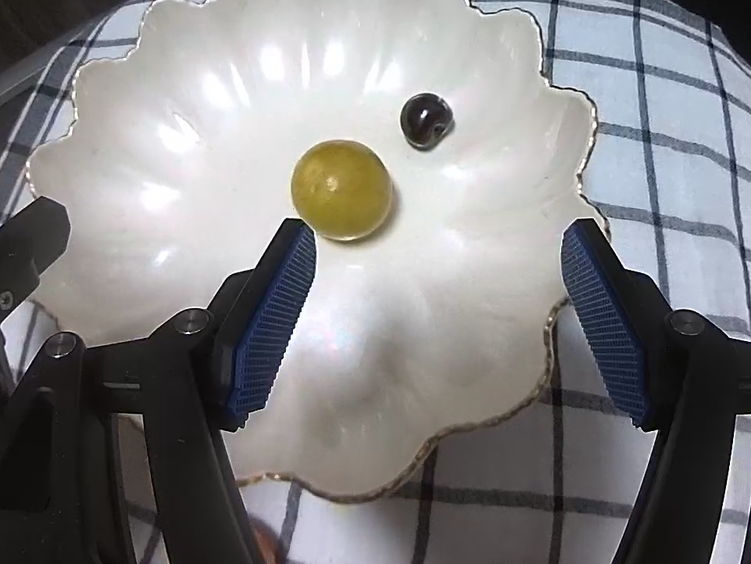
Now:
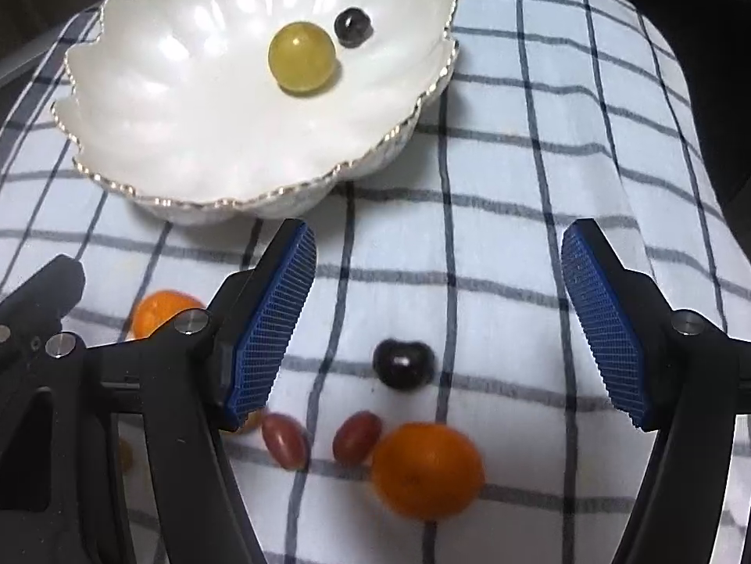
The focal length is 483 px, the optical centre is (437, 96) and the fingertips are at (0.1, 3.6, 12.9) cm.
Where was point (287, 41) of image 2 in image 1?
[321, 182]
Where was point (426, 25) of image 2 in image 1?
[538, 140]
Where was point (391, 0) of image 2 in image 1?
[482, 90]
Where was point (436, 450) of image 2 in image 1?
out of view
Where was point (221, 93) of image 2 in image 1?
[239, 215]
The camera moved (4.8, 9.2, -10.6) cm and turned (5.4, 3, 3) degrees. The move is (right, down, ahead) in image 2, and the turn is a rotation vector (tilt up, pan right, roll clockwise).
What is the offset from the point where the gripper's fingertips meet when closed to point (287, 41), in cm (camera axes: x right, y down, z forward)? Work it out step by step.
Match in image 1: (321, 182)
Lens distortion: small
Without the rotation = (321, 182) rotated by (-5.4, -3, -3) degrees = (297, 238)
Disparity in y = 238 - 41 = 197 px
Pixels from centre = 238 - 96 = 142 px
Depth = (focal length * move down - pixels from centre * move ahead) / disparity = (483 * 9.2 - 142 * (-10.6)) / 197 = (4443.6 - (-1505.2)) / 197 = 5948.8 / 197 = 30.2 cm
Right of the camera: about -9.7 cm
Down from the camera: about -3.5 cm
From the fingertips = (right, down, depth) - fingertips = (-9.7, -3.5, 30.2) - (0.1, 3.6, 12.9) = (-9.8, -7.1, 17.3) cm
Would the fingertips close on that exact spot? no
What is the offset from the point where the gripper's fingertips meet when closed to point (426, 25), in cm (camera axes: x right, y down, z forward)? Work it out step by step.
Match in image 1: (538, 140)
Lens distortion: small
Without the rotation = (538, 140) rotated by (-5.4, -3, -3) degrees = (516, 181)
Disparity in y = 181 - 25 = 156 px
Pixels from centre = 181 - 96 = 85 px
Depth = (focal length * move down - pixels from centre * move ahead) / disparity = (483 * 9.2 - 85 * (-10.6)) / 156 = (4443.6 - (-901)) / 156 = 5344.6 / 156 = 34.3 cm
Right of the camera = (x - centre x) * depth / focal length = (426 - 437) * 34.3 / 483 = -0.8 cm
Down from the camera = (y - centre y) * depth / focal length = (25 - 96) * 34.3 / 483 = -5.0 cm
From the fingertips = (right, down, depth) - fingertips = (-0.8, -5.0, 34.3) - (0.1, 3.6, 12.9) = (-0.9, -8.6, 21.4) cm
Would the fingertips close on that exact spot? no
